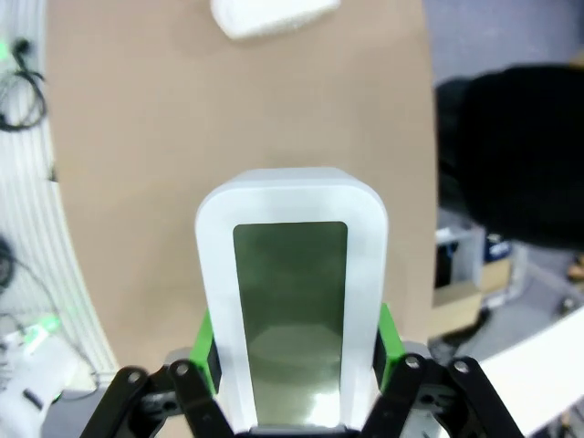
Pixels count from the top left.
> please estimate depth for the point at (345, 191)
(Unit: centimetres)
Around 9.9 centimetres
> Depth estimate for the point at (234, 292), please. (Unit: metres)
Around 0.110 metres
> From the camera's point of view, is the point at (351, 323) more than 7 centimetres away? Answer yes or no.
Yes
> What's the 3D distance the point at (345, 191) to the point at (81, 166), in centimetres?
Around 47.0 centimetres
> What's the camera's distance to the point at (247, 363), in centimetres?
Around 11.8 centimetres
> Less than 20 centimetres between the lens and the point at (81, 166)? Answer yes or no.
No
